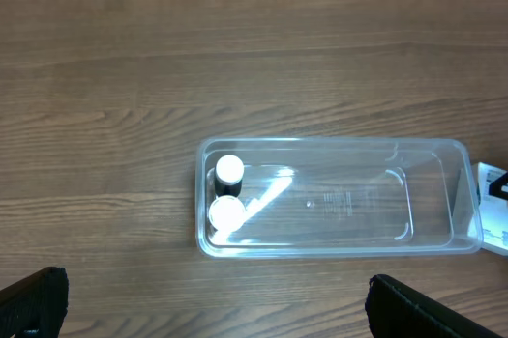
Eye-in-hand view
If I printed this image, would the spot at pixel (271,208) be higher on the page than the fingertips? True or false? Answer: True.
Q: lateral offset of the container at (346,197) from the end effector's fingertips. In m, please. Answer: 0.19 meters to the right.
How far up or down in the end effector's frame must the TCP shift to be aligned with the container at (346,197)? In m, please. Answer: 0.15 meters down.
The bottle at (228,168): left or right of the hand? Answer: Right.
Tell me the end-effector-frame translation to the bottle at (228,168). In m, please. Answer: 0.01 meters to the right, then 0.07 meters down, then 0.23 meters forward.
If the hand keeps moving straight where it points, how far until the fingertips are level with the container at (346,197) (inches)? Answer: About 13 inches.
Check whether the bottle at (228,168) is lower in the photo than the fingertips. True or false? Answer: False.
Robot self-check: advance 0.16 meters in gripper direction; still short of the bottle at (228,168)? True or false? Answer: True.
